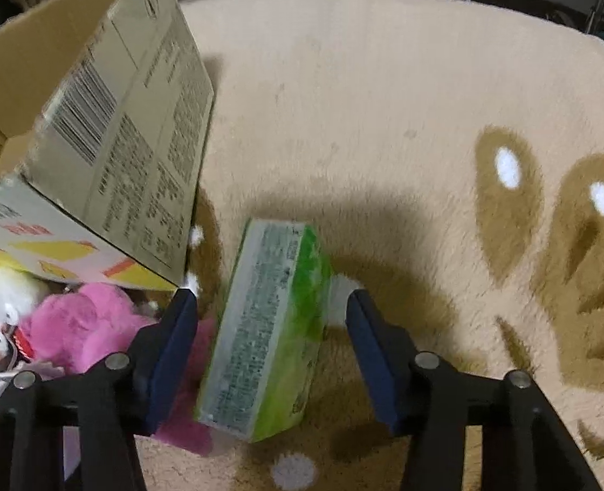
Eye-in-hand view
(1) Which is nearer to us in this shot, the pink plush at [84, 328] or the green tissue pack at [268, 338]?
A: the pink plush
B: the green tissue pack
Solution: B
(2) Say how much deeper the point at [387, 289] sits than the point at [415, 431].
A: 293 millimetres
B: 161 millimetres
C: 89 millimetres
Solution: C
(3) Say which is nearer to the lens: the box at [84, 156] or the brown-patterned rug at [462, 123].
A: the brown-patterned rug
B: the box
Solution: B
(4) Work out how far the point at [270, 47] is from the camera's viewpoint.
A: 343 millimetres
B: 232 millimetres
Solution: B
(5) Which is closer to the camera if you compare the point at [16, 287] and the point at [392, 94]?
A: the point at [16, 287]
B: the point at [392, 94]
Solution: A
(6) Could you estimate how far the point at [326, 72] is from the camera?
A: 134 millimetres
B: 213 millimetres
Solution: B
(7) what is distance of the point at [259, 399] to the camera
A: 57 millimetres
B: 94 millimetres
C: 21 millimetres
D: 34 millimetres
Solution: B
